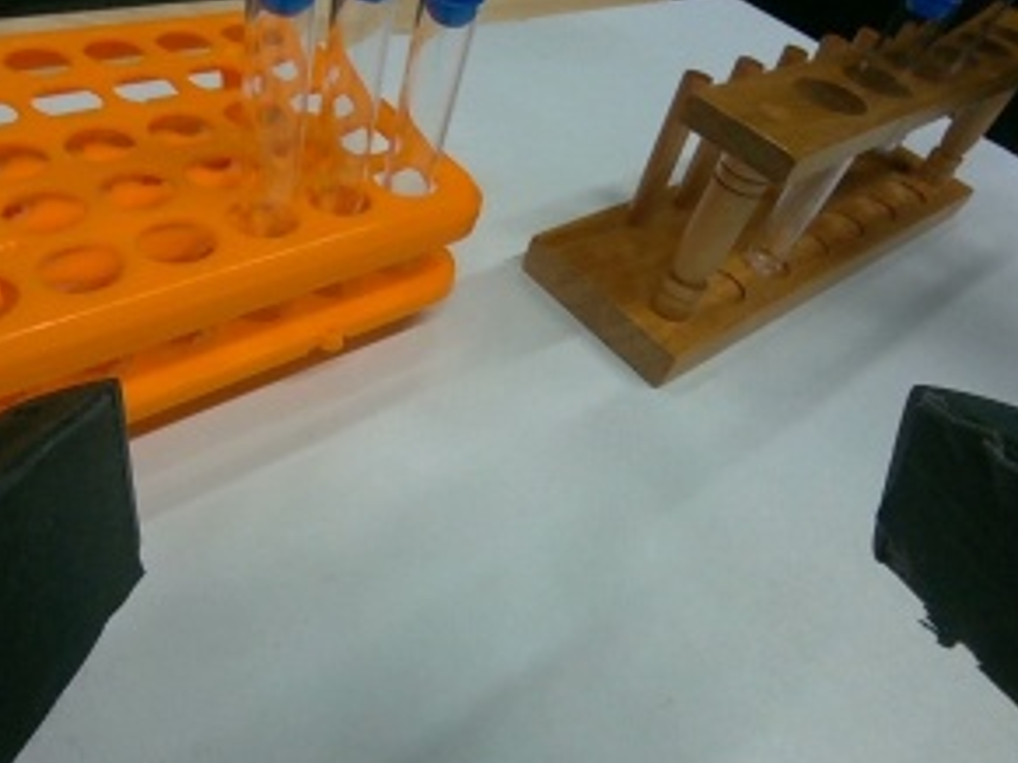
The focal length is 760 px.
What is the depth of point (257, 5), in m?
0.15
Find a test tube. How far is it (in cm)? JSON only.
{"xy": [281, 12], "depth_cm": 15.0}
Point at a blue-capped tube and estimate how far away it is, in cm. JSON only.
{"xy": [348, 145], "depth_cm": 18.9}
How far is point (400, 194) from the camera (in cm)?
20.8
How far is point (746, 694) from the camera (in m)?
0.18
